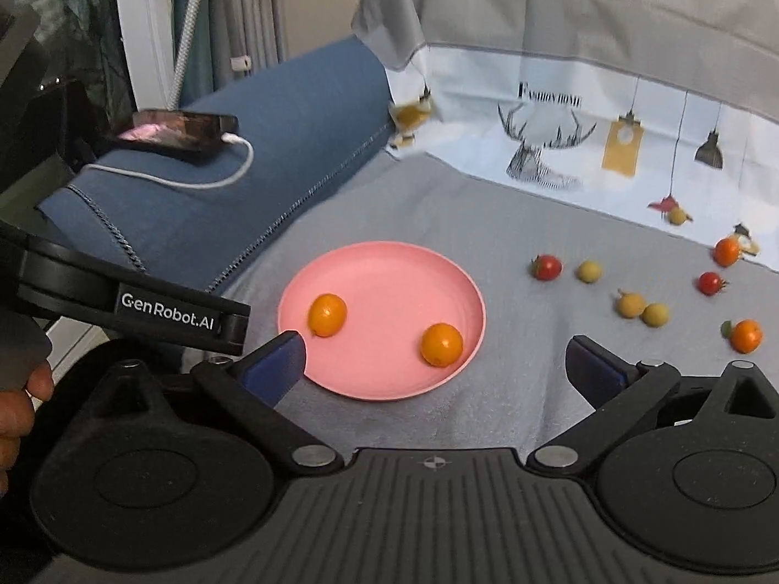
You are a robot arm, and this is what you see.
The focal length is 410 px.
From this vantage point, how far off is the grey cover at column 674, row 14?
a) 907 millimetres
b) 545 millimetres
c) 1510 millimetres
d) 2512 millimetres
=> b) 545 millimetres
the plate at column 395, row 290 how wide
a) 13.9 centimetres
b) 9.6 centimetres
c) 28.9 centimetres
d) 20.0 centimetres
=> d) 20.0 centimetres
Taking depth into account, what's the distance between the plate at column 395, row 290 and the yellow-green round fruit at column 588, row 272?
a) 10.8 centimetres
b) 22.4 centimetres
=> b) 22.4 centimetres
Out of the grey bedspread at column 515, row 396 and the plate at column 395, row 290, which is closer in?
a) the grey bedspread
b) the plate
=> a) the grey bedspread
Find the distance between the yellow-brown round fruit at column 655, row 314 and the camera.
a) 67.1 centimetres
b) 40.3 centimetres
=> b) 40.3 centimetres
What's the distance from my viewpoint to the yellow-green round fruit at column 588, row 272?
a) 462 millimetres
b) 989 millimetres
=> a) 462 millimetres
